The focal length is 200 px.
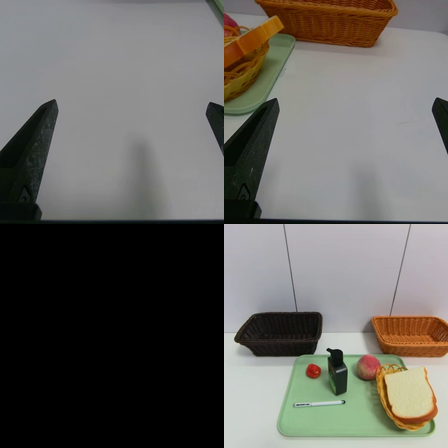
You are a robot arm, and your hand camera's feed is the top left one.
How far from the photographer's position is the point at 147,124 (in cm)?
20.4

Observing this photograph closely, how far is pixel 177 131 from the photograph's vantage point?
19.8 cm

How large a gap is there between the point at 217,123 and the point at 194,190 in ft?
0.258

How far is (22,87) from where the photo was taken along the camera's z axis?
0.807 feet

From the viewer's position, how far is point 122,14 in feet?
1.158

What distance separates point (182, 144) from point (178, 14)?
0.259 meters

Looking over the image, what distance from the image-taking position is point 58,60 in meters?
0.277

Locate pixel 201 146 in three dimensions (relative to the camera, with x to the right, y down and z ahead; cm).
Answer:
(8.4, 3.2, 18.6)

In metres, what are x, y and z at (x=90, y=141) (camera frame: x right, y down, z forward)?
(-0.020, 0.028, 0.195)

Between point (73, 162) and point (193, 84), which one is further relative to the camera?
point (193, 84)

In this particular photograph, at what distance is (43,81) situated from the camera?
25.1 centimetres

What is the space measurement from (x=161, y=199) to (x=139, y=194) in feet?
0.060

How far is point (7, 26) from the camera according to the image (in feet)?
1.116

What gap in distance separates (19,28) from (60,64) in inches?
5.09

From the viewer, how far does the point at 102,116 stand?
21.3 cm

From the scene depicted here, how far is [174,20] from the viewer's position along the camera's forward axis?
334 mm

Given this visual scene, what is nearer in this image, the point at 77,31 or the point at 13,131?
the point at 13,131

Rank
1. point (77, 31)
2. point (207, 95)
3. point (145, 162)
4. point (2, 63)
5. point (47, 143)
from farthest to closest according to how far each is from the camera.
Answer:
point (77, 31) > point (2, 63) > point (207, 95) > point (145, 162) > point (47, 143)

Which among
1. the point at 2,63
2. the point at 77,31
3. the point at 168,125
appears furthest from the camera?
the point at 77,31

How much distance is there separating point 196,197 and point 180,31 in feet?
0.823

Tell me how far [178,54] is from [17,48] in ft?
0.767

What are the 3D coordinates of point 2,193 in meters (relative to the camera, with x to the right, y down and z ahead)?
(-0.035, 0.026, 0.064)
